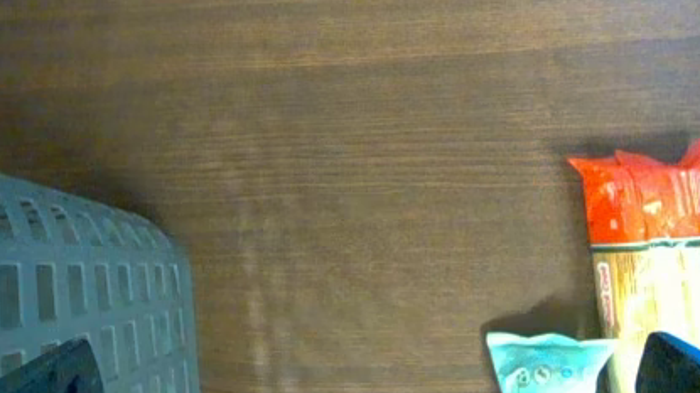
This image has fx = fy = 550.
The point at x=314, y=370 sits 42 centimetres from the camera.
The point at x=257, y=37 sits 46 centimetres from the camera.
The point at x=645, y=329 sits 34 centimetres from the camera.
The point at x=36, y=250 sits 26 centimetres from the camera.
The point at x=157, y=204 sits 46 centimetres from the camera.
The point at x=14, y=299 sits 24 centimetres from the camera.
